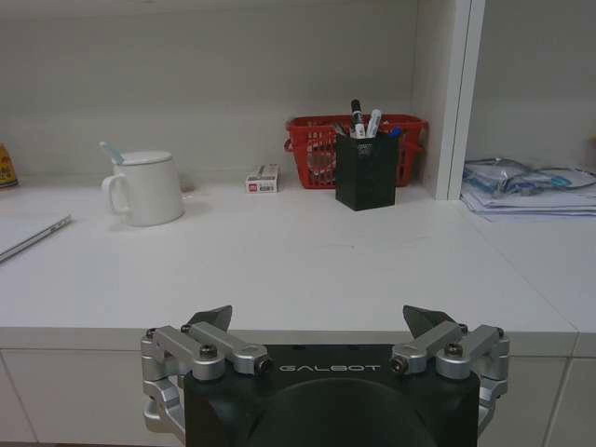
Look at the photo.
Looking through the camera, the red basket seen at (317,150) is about 63.2 centimetres away.
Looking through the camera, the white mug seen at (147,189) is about 51.2 centimetres away.
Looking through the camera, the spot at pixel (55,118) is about 81.6 centimetres away.
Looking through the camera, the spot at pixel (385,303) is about 33.0 centimetres away.
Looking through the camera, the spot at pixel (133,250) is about 45.6 centimetres away.
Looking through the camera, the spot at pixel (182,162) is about 83.4 centimetres away.
